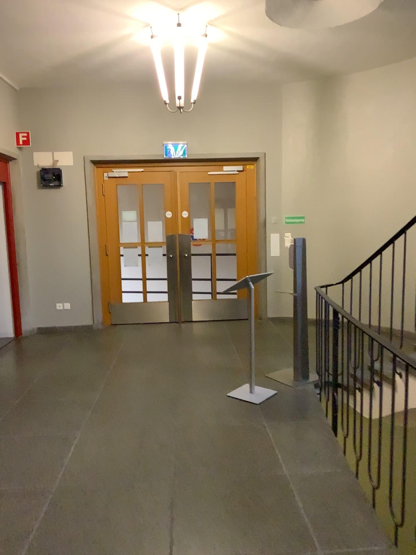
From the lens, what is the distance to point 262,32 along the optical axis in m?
4.39

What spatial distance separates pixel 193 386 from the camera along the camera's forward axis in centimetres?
424

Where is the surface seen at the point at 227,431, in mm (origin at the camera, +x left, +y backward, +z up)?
(-148, -3328, -1160)

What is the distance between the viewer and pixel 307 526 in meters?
2.28

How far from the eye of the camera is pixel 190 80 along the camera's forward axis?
4.37m

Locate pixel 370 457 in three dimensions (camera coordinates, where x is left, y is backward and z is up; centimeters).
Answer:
(-95, -268, -109)

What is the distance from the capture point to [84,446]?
3135 mm

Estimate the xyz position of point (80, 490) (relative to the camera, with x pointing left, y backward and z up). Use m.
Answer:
(0.73, -2.63, -1.25)

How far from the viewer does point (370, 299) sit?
12.0 ft

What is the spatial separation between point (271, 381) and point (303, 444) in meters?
1.22

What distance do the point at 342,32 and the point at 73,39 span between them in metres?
2.59

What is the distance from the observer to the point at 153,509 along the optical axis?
8.03 ft

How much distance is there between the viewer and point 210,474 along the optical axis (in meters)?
2.77

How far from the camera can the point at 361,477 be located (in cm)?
264

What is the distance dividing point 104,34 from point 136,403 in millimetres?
3421

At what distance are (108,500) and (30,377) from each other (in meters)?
2.38

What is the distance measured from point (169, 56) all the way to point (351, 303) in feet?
9.32

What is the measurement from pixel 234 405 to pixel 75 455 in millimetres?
1334
